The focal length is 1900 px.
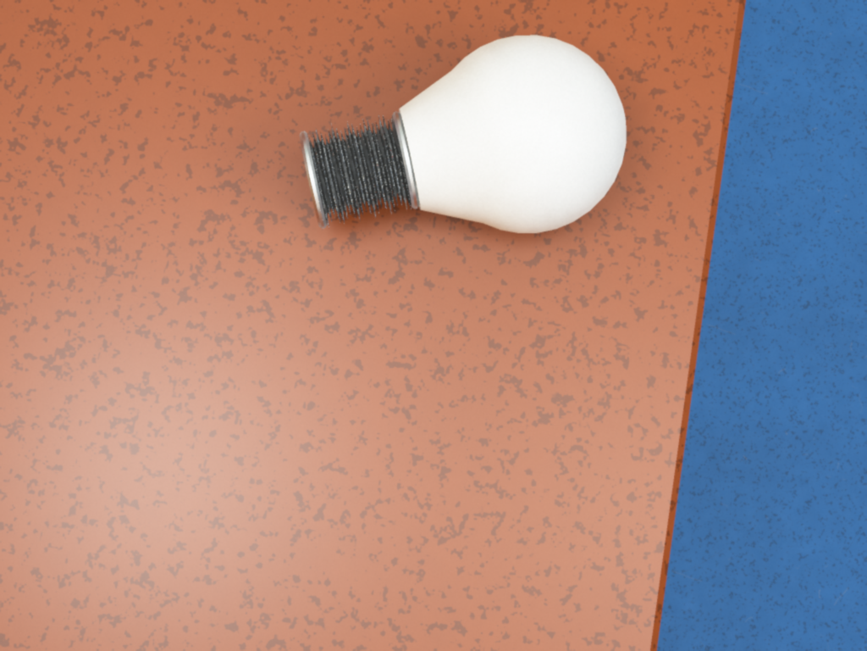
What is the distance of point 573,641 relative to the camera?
493mm

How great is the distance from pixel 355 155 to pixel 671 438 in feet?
0.37

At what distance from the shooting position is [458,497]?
1.631 ft

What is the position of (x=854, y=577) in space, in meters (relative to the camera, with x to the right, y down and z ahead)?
(0.293, 0.175, 1.326)

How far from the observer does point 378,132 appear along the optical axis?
1.553 feet

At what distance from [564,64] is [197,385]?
128mm

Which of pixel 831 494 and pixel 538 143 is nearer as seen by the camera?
pixel 538 143

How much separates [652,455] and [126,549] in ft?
0.46

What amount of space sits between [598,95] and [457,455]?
102 millimetres

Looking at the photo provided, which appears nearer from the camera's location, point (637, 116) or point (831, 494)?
point (637, 116)

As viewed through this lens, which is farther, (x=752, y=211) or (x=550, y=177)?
(x=752, y=211)

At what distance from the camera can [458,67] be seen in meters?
0.47

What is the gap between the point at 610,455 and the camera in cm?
49.9

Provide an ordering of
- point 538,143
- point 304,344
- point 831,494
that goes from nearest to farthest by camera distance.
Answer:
point 538,143 → point 304,344 → point 831,494

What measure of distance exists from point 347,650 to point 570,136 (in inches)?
5.70

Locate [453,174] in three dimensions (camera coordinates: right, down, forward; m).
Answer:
(0.005, -0.037, 0.466)

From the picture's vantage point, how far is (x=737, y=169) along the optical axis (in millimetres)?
1356

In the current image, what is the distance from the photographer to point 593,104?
18.24 inches

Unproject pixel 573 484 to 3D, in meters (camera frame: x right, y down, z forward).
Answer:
(0.037, 0.041, 0.498)

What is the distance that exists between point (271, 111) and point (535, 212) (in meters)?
0.08

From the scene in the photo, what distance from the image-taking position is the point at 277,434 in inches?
19.63

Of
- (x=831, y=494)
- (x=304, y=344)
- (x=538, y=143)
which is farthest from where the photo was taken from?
(x=831, y=494)

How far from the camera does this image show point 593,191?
47.0cm
